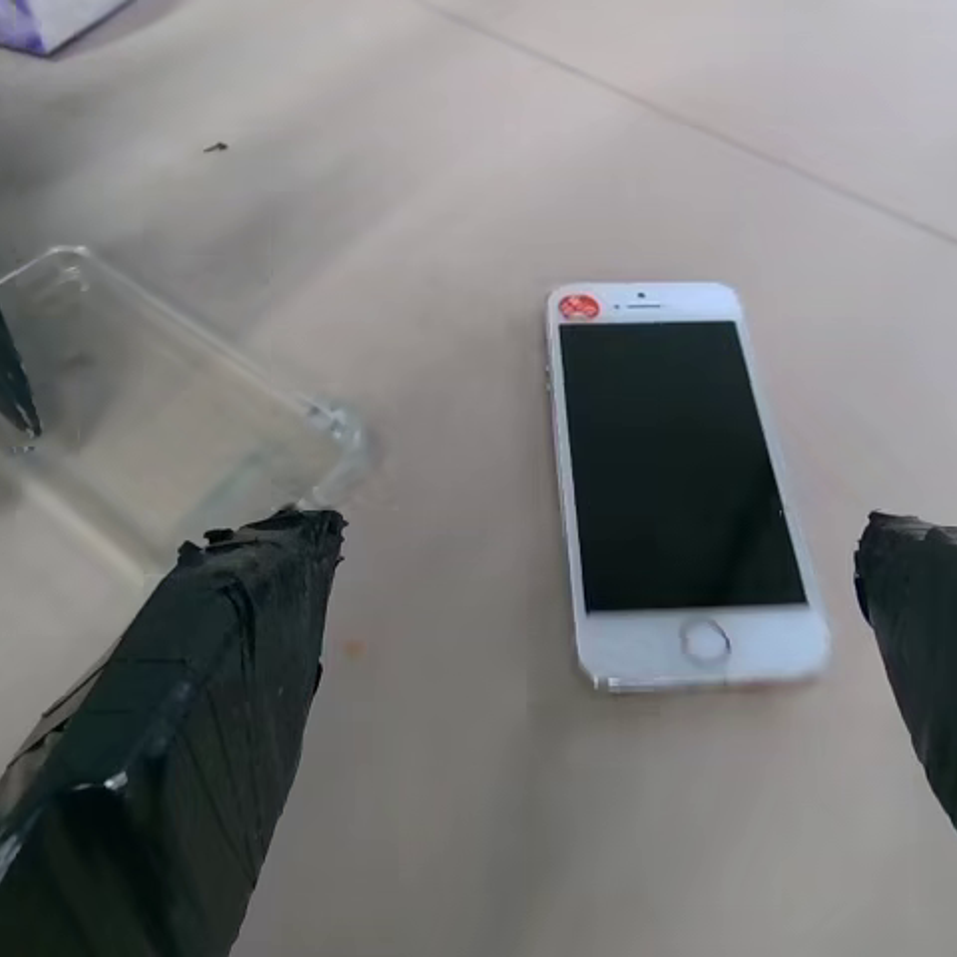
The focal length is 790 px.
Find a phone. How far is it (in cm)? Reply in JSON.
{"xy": [676, 477], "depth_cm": 19.1}
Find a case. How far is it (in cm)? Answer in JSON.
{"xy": [170, 419], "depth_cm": 20.4}
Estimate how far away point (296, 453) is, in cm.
19.8
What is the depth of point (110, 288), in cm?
23.1
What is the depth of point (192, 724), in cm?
6.1
